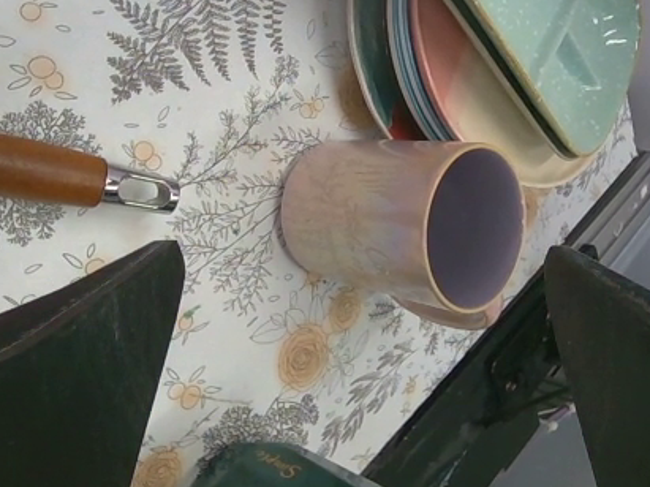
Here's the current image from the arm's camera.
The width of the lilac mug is 8cm.
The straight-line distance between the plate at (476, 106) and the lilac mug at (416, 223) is 12cm.
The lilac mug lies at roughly 29cm from the camera.
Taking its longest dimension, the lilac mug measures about 13cm.
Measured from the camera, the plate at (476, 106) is 38cm away.
